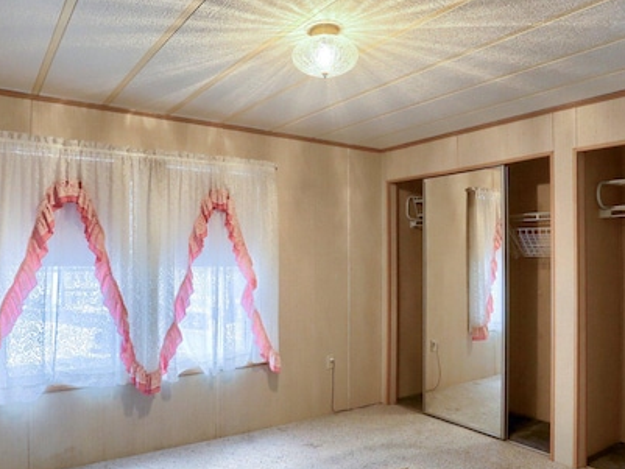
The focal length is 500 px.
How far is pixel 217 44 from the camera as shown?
2.40 metres

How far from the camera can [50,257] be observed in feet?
9.87

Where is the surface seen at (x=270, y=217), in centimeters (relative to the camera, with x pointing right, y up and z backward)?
(-33, 13, -389)

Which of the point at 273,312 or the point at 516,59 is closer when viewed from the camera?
the point at 516,59

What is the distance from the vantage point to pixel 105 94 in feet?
10.2

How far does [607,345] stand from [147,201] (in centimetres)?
322

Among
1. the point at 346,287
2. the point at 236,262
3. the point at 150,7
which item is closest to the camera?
the point at 150,7

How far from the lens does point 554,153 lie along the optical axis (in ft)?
11.1

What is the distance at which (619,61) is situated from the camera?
8.55ft

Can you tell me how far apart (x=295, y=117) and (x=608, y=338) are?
2.61 metres

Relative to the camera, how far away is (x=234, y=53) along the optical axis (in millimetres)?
2512

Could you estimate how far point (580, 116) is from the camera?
325 centimetres

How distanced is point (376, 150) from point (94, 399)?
10.3ft

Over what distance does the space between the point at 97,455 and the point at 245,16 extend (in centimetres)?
280

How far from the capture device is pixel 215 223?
11.9ft

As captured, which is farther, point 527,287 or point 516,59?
point 527,287

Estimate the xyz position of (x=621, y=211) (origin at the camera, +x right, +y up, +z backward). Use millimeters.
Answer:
(1982, 143, -3216)

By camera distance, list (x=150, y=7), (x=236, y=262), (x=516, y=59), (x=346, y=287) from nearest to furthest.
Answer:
(x=150, y=7) → (x=516, y=59) → (x=236, y=262) → (x=346, y=287)

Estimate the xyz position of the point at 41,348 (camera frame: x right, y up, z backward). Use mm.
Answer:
(-1632, -688, -2936)

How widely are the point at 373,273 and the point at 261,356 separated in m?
1.38

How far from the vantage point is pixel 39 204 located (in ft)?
9.85

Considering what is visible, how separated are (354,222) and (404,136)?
0.86 meters
